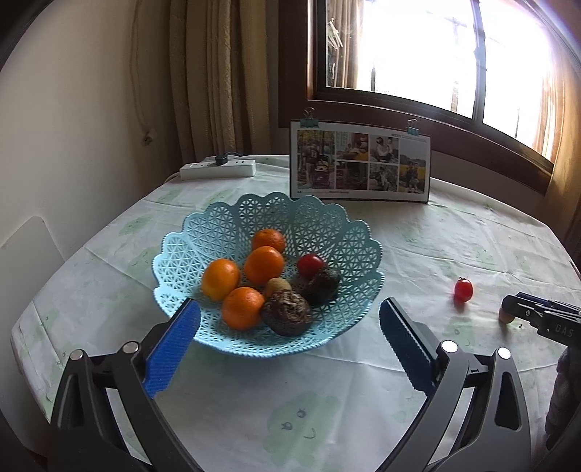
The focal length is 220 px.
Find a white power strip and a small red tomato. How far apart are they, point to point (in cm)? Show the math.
White power strip: pixel (236, 167), depth ≈ 48.0 cm
Small red tomato: pixel (309, 264), depth ≈ 22.7 cm
Offset across the image ≈ 23.1 cm
Depth offset = 48.0 − 22.7 = 25.3 cm
Distance = √(offset across the image² + depth offset²) = √(23.1² + 25.3²) = 34.3 cm
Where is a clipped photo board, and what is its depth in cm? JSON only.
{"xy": [337, 161], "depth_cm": 37.6}
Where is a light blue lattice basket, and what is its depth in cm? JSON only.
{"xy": [319, 228], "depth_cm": 27.2}
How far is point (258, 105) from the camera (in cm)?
68.1
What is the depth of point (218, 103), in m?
0.64
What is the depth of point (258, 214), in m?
0.29
